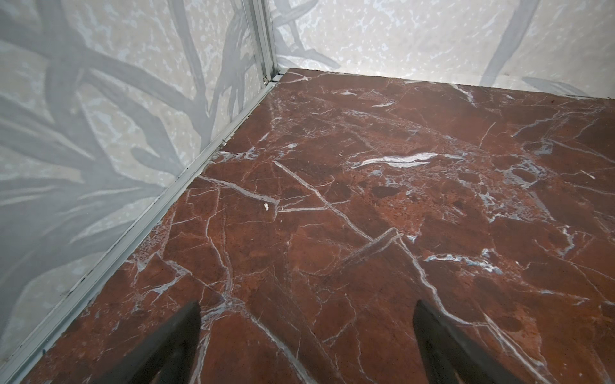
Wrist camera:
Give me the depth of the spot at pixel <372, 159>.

24.9 cm.

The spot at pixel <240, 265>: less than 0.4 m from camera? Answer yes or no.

Yes.

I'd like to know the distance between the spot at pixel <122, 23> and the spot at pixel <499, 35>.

47.6 cm.

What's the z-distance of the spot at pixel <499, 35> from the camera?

30.7 cm.

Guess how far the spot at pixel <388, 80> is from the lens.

35.5 cm.

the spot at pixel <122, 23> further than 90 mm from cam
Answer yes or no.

Yes.

